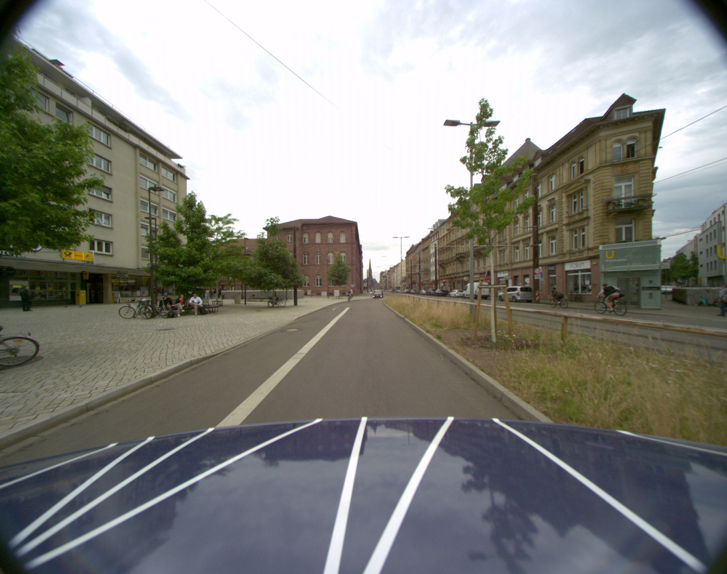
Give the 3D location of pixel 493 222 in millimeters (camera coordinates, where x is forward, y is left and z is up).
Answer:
(6571, -3300, 1718)

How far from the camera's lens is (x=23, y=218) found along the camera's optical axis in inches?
197

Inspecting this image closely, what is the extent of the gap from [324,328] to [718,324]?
55.1 feet

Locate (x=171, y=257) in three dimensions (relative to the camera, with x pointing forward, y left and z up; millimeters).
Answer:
(15396, 11660, 1967)

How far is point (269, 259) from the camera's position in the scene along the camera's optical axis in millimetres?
22447

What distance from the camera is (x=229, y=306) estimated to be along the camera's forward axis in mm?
24121

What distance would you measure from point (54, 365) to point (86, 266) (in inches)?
888

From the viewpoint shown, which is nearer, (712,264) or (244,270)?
(244,270)

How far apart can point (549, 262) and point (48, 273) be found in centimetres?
4971

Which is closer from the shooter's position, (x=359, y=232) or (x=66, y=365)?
(x=66, y=365)

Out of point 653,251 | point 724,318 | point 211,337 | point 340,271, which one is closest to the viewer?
point 211,337

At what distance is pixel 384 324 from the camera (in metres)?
11.8

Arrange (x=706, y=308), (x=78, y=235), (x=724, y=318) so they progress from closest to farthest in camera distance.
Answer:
1. (x=78, y=235)
2. (x=724, y=318)
3. (x=706, y=308)

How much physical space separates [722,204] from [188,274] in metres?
82.4

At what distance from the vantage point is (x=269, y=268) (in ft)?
75.8

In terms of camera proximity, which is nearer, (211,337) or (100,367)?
(100,367)

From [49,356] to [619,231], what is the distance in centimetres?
4155

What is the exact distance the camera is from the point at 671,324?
1069 cm

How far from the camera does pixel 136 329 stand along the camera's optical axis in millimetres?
11126

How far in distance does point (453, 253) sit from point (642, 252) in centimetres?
4423

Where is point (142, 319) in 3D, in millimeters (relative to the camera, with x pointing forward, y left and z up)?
(13127, 11447, -1547)

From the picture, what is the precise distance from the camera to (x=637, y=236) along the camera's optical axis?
21.3 meters

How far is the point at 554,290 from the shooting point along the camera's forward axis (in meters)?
25.4
